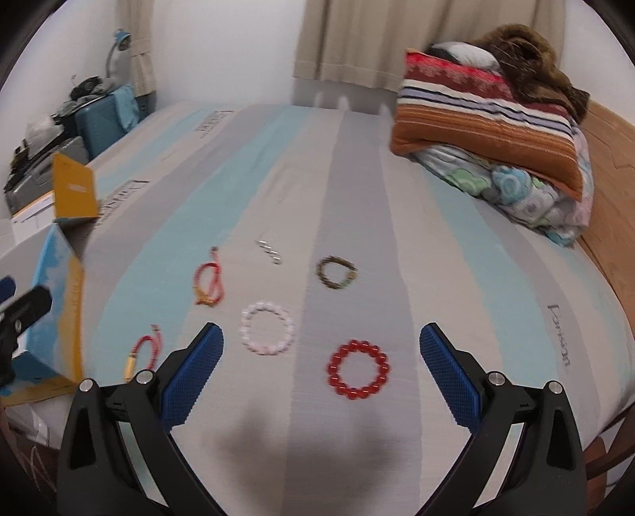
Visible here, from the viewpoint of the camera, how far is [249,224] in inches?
16.80

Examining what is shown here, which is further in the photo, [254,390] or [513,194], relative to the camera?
[513,194]

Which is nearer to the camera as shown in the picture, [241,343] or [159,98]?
[241,343]

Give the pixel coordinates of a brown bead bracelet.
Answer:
[337, 272]

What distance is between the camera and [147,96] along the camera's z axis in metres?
0.867

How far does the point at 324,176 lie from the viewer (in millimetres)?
594

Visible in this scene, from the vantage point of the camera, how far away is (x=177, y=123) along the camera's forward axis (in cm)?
80.3

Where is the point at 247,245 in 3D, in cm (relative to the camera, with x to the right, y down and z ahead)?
(-12.6, -2.2, 38.5)

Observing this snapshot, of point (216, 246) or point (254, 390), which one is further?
point (216, 246)

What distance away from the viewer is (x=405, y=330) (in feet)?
1.012

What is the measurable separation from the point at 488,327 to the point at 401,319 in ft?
0.529

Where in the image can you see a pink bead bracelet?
[267, 328]

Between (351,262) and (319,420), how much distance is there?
0.780 feet

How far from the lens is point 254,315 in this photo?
29.7 cm

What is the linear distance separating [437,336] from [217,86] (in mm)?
1357

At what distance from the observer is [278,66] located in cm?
86.7

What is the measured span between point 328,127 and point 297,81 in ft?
1.223

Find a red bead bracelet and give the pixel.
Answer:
[358,368]

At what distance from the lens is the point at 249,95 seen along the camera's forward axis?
966mm

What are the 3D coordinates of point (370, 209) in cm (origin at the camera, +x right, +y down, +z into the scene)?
(9.8, -10.7, 51.1)
